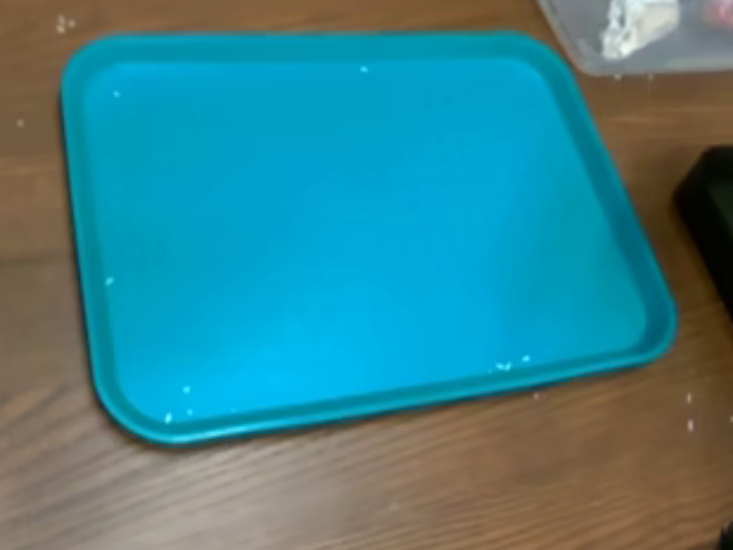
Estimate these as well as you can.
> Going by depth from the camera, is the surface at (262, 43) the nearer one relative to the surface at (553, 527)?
No.
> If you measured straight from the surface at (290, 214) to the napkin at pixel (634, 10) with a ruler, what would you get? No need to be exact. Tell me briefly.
About 325 mm, straight-line.
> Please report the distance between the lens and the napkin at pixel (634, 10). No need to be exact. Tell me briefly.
About 617 mm.
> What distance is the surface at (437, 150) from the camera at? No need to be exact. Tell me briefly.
Approximately 601 mm.
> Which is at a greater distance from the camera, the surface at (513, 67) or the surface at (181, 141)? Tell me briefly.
Farther: the surface at (513, 67)
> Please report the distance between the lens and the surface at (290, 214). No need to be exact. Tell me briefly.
Estimated at 538 mm.
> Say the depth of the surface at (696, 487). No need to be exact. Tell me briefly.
Its depth is about 531 mm.
